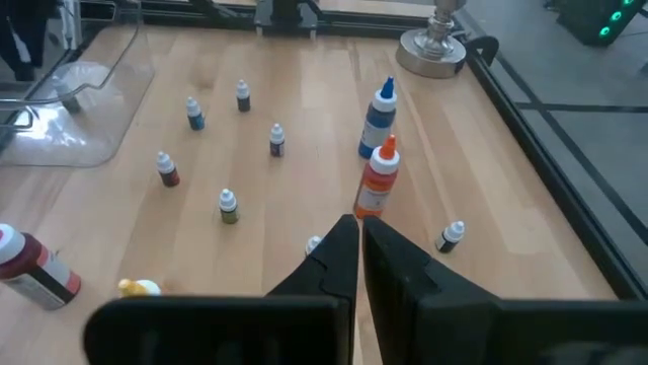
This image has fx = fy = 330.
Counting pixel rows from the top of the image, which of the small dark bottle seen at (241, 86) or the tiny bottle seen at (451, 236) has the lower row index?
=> The small dark bottle
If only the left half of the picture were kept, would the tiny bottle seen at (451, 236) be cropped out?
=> Yes
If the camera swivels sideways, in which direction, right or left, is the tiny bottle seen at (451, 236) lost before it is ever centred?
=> Left
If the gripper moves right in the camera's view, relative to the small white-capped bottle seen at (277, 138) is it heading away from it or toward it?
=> Away from it
